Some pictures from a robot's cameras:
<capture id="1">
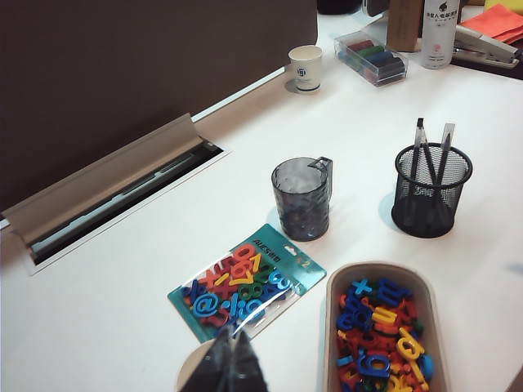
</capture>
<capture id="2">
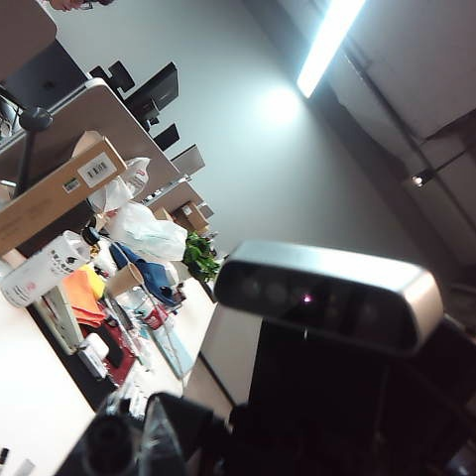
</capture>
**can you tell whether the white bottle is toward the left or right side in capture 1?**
right

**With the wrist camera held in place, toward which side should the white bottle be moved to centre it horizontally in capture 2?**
right

